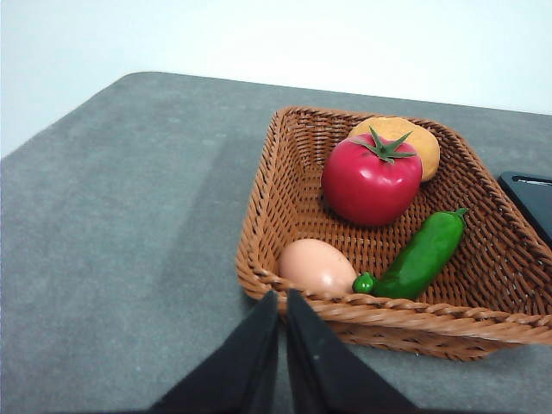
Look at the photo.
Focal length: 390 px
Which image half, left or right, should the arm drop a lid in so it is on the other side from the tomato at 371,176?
left
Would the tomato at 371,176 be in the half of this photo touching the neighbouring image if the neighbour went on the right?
yes
